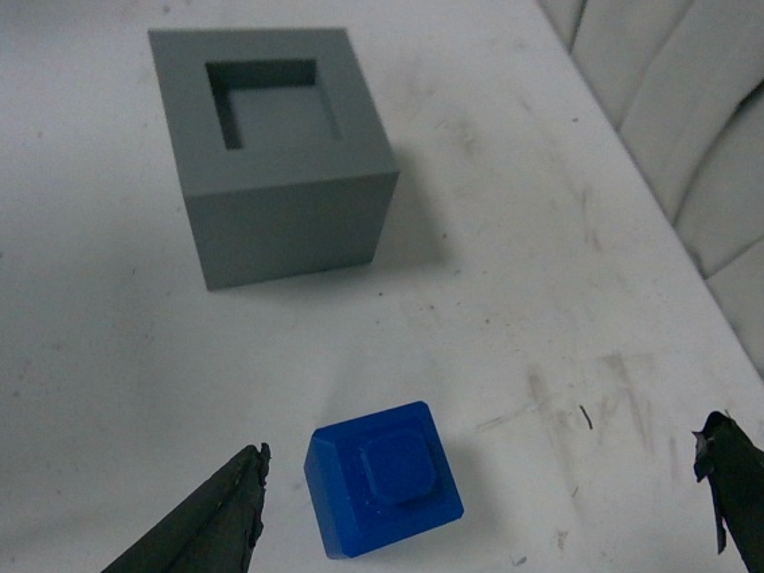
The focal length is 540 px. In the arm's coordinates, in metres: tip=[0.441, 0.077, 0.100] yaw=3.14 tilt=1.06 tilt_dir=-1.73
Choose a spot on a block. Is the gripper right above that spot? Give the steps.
Block: pixel (288, 168)
Spot straight below the gripper: (368, 527)
Gap right in the picture ≈ -0.044 m
Gap up in the picture ≈ 0.137 m
Picture right, in the arm's axes = (cos(yaw), sin(yaw)) = (cos(3.14), sin(3.14)) = (-1.000, 0.002)
Picture up, in the arm's axes = (-sin(yaw), cos(yaw)) = (-0.002, -1.000)
Move = gap right × picture right + gap up × picture up = -0.044 × (-1.000, 0.002) + 0.137 × (-0.002, -1.000) = (0.044, -0.137) m
Goal = tip + move = (0.441, 0.077) + (0.044, -0.137) = (0.485, -0.060) m
Length of the move = √(0.044² + (-0.137)²) = 0.144 m
Lined up (within 0.02 m)? 0.144 ≥ 0.02, so no
